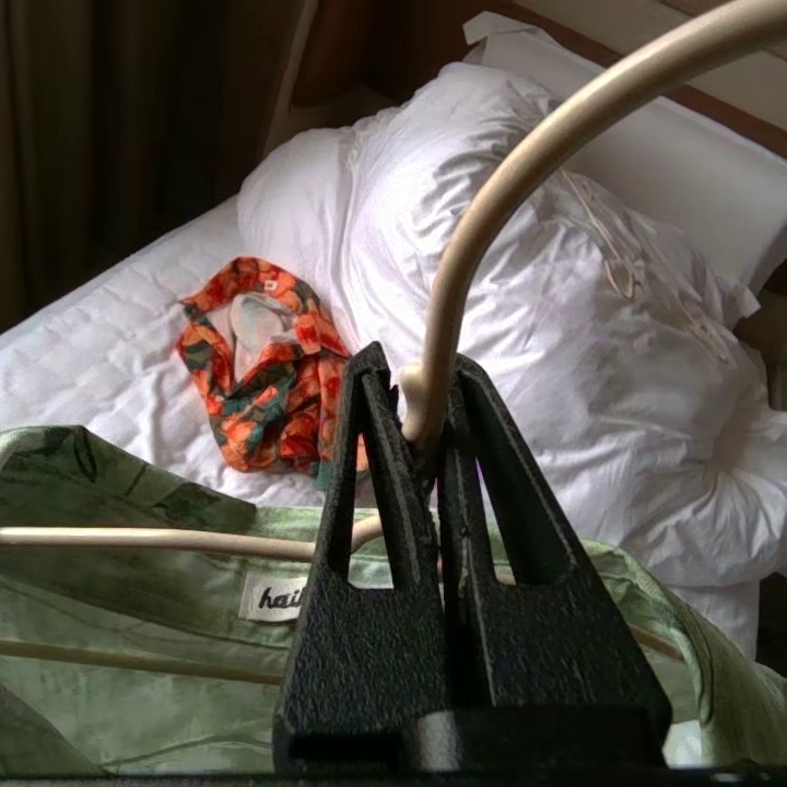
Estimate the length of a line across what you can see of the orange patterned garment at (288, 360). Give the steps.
Real size: about 22.5 cm
Opposite edges: (200, 398), (341, 338)
Size in the image = sqrt((341 - 200)^2 + (398 - 338)^2) = 153 px
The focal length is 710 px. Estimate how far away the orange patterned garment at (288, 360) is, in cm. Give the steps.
Depth = focal length * real size / size in the image = 710 * 22.5 / 153 = 104.4 cm
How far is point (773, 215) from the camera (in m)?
1.176
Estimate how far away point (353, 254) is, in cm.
109.4
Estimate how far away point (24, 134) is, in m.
1.598
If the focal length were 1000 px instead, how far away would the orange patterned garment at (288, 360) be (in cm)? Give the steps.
Depth = focal length * real size / size in the image = 1000 * 22.5 / 153 = 147.1 cm
